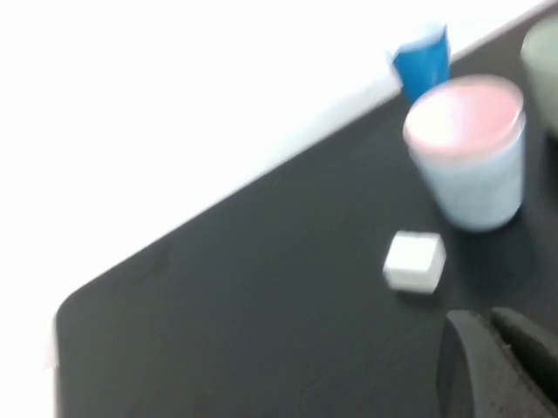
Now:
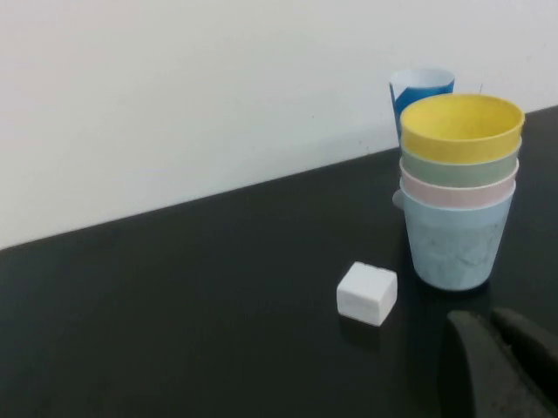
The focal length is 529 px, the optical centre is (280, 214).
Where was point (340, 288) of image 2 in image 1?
[387, 267]
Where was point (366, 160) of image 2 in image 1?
[379, 107]
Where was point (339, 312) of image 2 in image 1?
[392, 287]
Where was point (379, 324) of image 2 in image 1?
[433, 291]
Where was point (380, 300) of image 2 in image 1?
[429, 269]
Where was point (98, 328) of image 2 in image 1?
[179, 355]
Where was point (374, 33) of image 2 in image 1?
out of view
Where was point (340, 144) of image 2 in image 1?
[349, 99]
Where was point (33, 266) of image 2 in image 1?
[102, 304]
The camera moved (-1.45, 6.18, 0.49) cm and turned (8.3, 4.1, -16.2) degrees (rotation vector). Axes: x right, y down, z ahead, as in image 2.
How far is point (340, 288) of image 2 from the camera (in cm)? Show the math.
Match in image 1: (387, 267)
Lens distortion: small
Without the rotation = (387, 267) rotated by (-8.3, -4.1, 16.2) degrees = (321, 367)
Shift in y = 367 − 288 = 79 px
Pixels from centre = 367 − 214 = 153 px
Depth = (focal length × move down − pixels from centre × move ahead) / shift = (529 × 6.18 − 153 × 0.49) / 79 = (3269.22 − 74.97) / 79 = 3194.25 / 79 = 40.4 cm
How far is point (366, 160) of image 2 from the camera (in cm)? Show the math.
Match in image 1: (379, 107)
Lens distortion: small
Without the rotation = (379, 107) rotated by (-8.3, -4.1, 16.2) degrees = (354, 210)
Shift in y = 210 − 160 = 50 px
Pixels from centre = 210 − 214 = -4 px
Depth = (focal length × move down − pixels from centre × move ahead) / shift = (529 × 6.18 − (-4) × 0.49) / 50 = (3269.22 − (-1.96)) / 50 = 3271.18 / 50 = 65.4 cm
